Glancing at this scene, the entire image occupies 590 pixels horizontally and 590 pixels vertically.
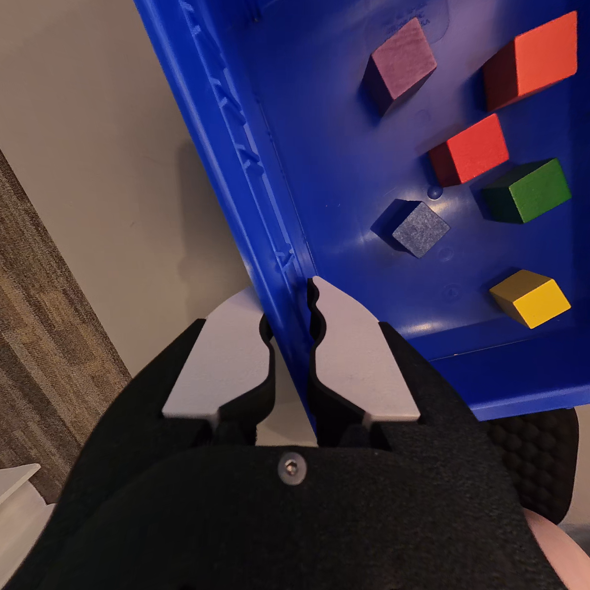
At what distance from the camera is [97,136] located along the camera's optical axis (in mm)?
177

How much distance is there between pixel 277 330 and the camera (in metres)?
0.10

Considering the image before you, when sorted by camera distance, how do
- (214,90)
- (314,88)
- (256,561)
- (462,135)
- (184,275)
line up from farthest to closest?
(184,275)
(314,88)
(462,135)
(214,90)
(256,561)

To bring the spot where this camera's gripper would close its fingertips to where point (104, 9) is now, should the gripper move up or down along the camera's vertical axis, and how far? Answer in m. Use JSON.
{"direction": "up", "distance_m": 0.168}

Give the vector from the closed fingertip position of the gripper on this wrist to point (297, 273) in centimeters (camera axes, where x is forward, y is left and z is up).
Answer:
(0.0, -0.2, 0.5)

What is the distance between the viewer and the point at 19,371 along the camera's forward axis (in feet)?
4.12

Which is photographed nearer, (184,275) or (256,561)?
(256,561)

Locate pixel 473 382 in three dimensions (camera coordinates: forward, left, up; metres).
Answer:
(0.176, -0.127, -0.062)

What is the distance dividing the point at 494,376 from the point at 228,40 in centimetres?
26.6

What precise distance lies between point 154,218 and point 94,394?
1.50 m

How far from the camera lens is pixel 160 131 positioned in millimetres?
171

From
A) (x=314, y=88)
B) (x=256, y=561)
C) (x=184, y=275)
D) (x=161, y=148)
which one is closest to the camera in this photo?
(x=256, y=561)

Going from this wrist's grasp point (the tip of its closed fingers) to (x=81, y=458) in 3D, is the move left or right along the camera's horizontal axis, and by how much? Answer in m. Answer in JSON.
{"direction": "left", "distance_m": 0.045}

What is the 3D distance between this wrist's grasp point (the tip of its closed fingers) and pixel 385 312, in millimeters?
91

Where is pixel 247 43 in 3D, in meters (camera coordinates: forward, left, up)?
(0.147, 0.028, 0.150)

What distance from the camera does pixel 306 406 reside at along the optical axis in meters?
0.12

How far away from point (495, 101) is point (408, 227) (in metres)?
0.08

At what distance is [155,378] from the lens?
7.1 cm

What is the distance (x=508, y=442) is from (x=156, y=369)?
272 mm

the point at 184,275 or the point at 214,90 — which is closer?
the point at 214,90

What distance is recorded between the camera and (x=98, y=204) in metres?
0.19

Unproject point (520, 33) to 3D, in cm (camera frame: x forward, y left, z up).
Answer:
(13.4, -12.2, 14.2)

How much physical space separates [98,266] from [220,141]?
0.617 ft

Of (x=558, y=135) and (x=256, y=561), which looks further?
(x=558, y=135)

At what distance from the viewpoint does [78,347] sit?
1.16 meters

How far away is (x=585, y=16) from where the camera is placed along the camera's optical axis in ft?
0.42

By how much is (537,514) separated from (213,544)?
1.113ft
